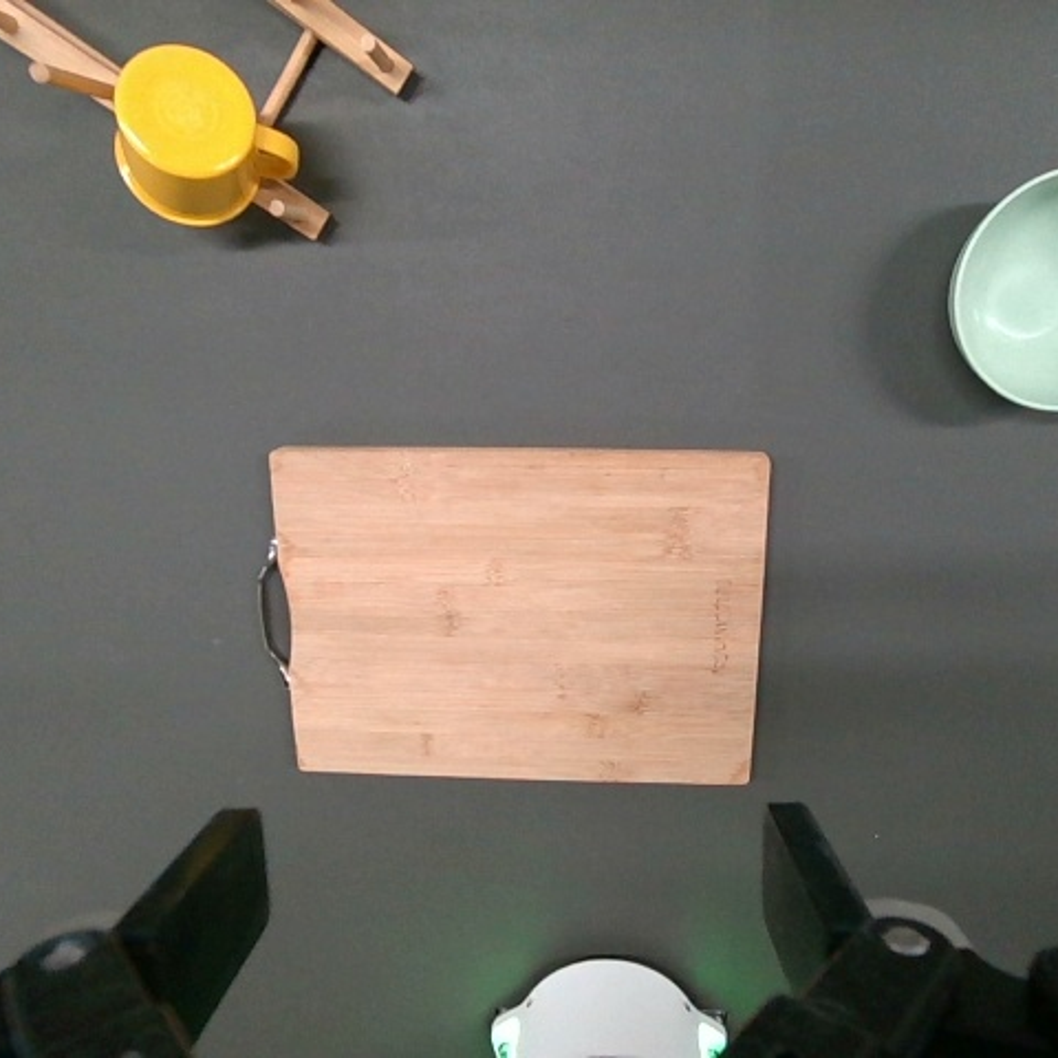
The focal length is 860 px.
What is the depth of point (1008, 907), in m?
0.64
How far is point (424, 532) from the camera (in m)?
0.57
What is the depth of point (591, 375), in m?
0.56
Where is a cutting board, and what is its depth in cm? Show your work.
Location: (521, 613)
Edges: (289, 611), (761, 619)
Size in pixels = √((761 - 289)² + (619 - 611)²) = 472 px
Actual size ≈ 32.6 cm
Distance from the camera = focal length · actual size / size in pixels = 860 · 32.6 / 472 = 59.4 cm
